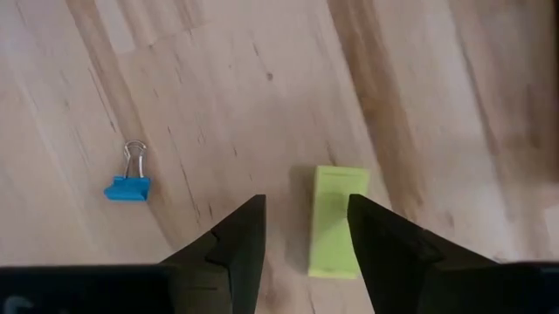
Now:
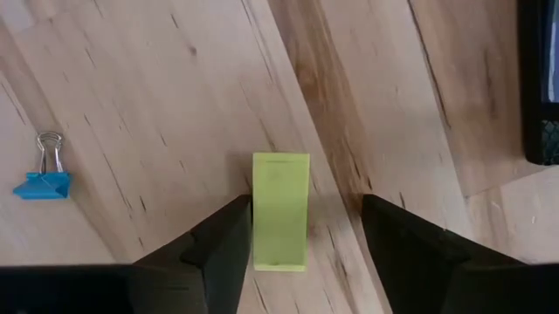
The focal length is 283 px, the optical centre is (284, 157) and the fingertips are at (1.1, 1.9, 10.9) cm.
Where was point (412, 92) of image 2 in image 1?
[461, 121]
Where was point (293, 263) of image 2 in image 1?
[346, 270]
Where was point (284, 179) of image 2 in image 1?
[343, 191]
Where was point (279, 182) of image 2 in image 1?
[339, 194]
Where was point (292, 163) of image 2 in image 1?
[351, 176]
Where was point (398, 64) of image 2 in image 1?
[450, 97]
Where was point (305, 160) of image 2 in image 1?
[363, 174]
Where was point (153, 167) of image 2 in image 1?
[223, 176]
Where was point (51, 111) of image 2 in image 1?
[140, 123]
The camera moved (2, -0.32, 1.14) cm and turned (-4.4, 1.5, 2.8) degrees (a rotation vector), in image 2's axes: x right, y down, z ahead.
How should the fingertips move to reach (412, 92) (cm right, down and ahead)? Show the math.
Same point in image 1: (461, 121)
Lens distortion: small
With the camera's turn undone = (461, 121) rotated by (4.4, -1.5, -2.8) degrees = (451, 91)
Disparity in x = 451 - 412 = 39 px
Pixels from centre = 451 - 284 = 167 px
Depth = (focal length * move right - pixels from centre * move ahead) / disparity = (283 * 2 - 167 * 1.14) / 39 = (566 - 190.38) / 39 = 375.62 / 39 = 9.6 cm
Right of the camera = (x - centre x) * depth / focal length = (412 - 284) * 9.6 / 283 = 4.3 cm
Down from the camera = (y - centre y) * depth / focal length = (92 - 157) * 9.6 / 283 = -2.2 cm
From the fingertips = (right, down, depth) - fingertips = (4.3, -2.2, 9.6) - (1.1, 1.9, 10.9) = (3.2, -4.1, -1.3) cm
Is that point where the fingertips would close? no
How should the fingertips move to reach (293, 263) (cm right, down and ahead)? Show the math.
Same point in image 1: (346, 270)
Lens distortion: small
With the camera's turn undone = (346, 270) rotated by (4.4, -1.5, -2.8) degrees = (341, 242)
Disparity in x = 341 - 293 = 48 px
Pixels from centre = 341 - 284 = 57 px
Depth = (focal length * move right - pixels from centre * move ahead) / disparity = (283 * 2 - 57 * 1.14) / 48 = (566 - 64.98) / 48 = 501.02 / 48 = 10.4 cm
Right of the camera = (x - centre x) * depth / focal length = (293 - 284) * 10.4 / 283 = 0.3 cm
Down from the camera = (y - centre y) * depth / focal length = (263 - 157) * 10.4 / 283 = 3.9 cm
From the fingertips = (right, down, depth) - fingertips = (0.3, 3.9, 10.4) - (1.1, 1.9, 10.9) = (-0.8, 2.0, -0.5) cm
Is that point where the fingertips would close? maybe
